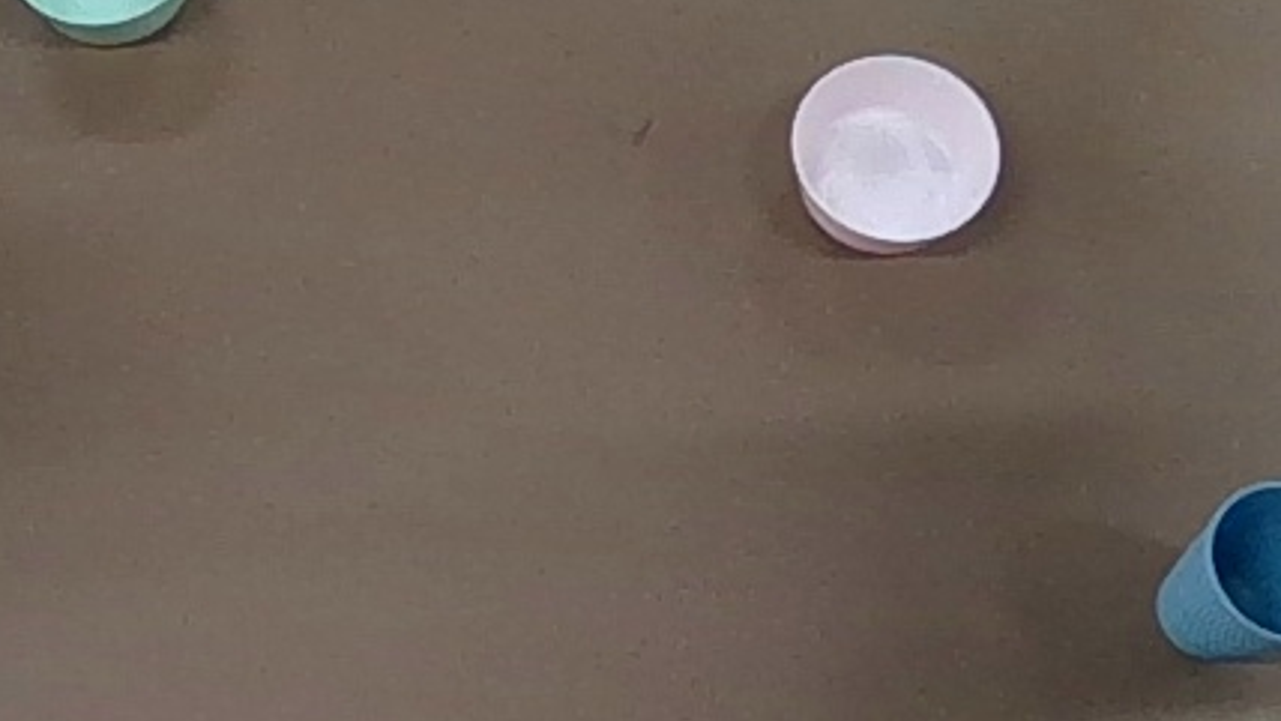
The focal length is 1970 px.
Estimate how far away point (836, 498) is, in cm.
110.9
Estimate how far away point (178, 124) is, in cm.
121.0
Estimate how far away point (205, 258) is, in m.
1.177
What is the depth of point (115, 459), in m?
1.139
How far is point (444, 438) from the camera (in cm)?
113.7
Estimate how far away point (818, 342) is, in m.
1.144
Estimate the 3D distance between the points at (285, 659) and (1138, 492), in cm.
48.9
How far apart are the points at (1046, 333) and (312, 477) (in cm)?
43.3
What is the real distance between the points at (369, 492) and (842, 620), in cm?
27.2
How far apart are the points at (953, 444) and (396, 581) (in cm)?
32.4
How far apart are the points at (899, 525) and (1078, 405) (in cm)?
12.9
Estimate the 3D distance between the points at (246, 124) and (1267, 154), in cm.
61.6
